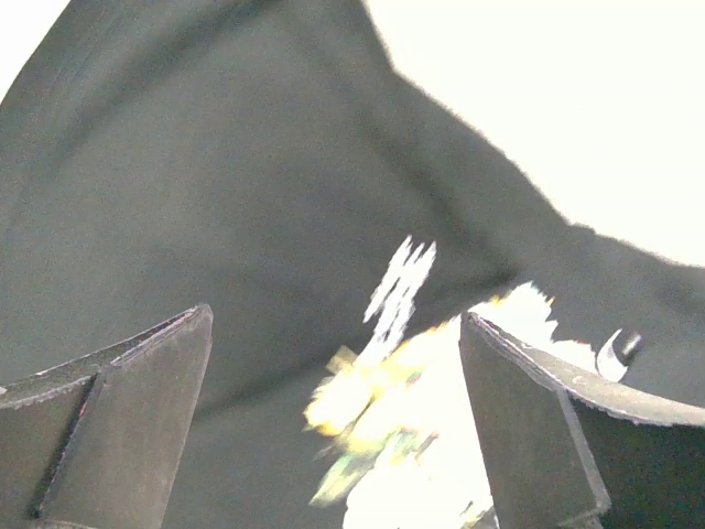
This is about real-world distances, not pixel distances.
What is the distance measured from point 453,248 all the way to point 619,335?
0.16 metres

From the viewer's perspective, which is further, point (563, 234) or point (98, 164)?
point (563, 234)

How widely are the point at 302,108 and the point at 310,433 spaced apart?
0.648 ft

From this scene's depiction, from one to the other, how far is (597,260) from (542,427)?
0.879ft

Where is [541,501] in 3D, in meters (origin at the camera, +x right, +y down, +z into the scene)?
(0.037, 0.046, 0.084)

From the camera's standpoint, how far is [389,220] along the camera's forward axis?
0.856 ft

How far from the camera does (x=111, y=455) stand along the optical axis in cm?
8.8

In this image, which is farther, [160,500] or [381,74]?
[381,74]

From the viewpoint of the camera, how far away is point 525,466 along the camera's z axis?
91 millimetres

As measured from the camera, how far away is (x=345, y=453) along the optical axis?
285 millimetres

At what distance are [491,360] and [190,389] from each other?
0.288 feet

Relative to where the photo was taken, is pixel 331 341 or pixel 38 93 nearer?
pixel 38 93

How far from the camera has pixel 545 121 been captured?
27.5cm

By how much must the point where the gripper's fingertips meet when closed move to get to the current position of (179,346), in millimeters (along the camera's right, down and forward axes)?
(-42, 5, -29)

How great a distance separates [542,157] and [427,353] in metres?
0.15

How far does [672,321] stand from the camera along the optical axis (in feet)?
1.11

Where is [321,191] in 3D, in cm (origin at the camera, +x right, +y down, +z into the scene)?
(-1.7, -4.3, 24.7)

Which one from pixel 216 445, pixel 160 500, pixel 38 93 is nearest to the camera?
pixel 160 500

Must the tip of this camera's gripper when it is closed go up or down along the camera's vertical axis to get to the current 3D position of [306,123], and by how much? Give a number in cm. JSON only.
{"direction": "up", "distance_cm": 9.7}

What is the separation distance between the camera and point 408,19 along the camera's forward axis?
0.788ft

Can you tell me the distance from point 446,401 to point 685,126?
26.0 cm

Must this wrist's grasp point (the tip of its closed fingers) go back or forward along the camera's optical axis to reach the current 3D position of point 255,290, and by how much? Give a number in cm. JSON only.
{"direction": "forward", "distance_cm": 9.9}

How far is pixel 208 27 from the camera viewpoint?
21.5cm

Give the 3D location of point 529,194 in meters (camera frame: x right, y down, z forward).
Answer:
(0.117, -0.048, 0.283)

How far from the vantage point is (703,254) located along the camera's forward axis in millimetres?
334

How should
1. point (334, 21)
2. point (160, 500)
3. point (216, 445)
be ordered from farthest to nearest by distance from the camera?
point (216, 445) → point (334, 21) → point (160, 500)

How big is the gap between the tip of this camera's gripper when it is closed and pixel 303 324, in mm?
114
